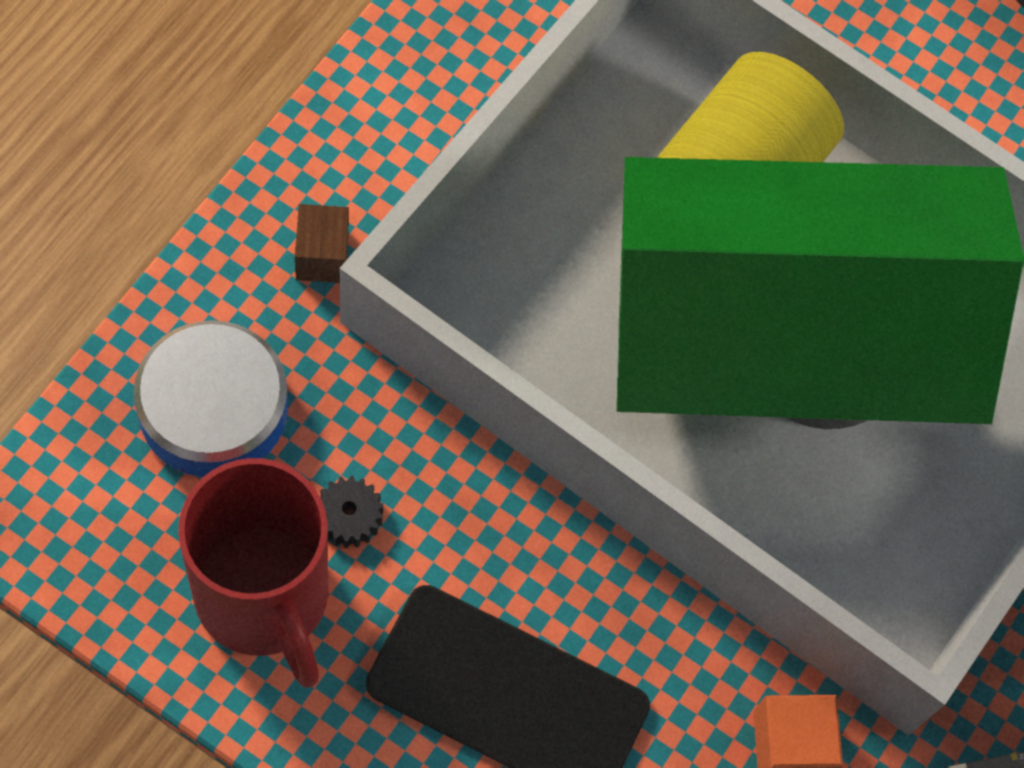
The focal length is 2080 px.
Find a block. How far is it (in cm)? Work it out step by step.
Location: (321, 242)
Edges: (318, 281), (324, 205)
Apparent size = sqrt((324 - 318)^2 + (281 - 205)^2) = 76 px
Actual size ≈ 4.6 cm
Distance from the camera = focal length * actual size / apparent size = 2080 * 4.6 / 76 = 125.9 cm
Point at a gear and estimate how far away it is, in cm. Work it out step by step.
Location: (357, 502)
Edges: (347, 480), (359, 542)
Apparent size = sqrt((359 - 347)^2 + (542 - 480)^2) = 63 px
Actual size ≈ 3.6 cm
Distance from the camera = focal length * actual size / apparent size = 2080 * 3.6 / 63 = 118.9 cm
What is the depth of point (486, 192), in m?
1.252
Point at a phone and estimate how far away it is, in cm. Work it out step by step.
Location: (503, 688)
Edges: (388, 635), (628, 755)
Apparent size = sqrt((628 - 388)^2 + (755 - 635)^2) = 268 px
Actual size ≈ 14.6 cm
Distance from the camera = focal length * actual size / apparent size = 2080 * 14.6 / 268 = 113.3 cm
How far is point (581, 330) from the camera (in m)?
1.223
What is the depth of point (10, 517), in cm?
115.7
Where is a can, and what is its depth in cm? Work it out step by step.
Location: (210, 396)
Edges: (138, 417), (284, 373)
Apparent size = sqrt((284 - 138)^2 + (417 - 373)^2) = 152 px
Actual size ≈ 8.4 cm
Distance from the camera = focal length * actual size / apparent size = 2080 * 8.4 / 152 = 114.9 cm
